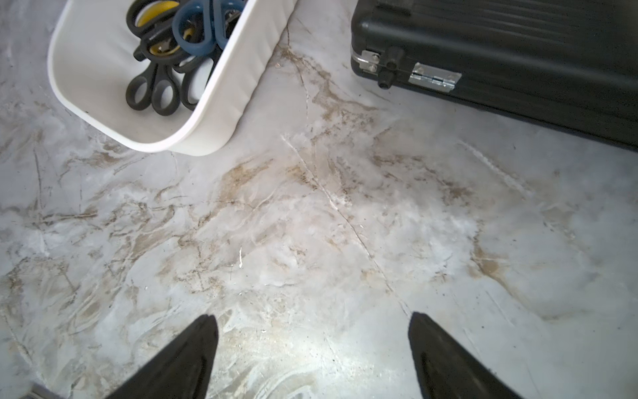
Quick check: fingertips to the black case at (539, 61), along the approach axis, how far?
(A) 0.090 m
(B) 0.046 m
A

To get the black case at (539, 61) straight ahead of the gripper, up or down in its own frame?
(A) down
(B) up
B

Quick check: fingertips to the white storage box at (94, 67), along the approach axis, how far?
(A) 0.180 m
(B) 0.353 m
A

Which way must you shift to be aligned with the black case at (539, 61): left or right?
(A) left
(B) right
B

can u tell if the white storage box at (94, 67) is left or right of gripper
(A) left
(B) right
A

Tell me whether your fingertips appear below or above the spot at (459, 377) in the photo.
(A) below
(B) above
B

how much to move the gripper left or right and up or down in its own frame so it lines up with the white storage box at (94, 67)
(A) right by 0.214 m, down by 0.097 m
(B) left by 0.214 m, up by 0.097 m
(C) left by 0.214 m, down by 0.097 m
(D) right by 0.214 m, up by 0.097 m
B

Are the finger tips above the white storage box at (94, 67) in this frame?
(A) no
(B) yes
A

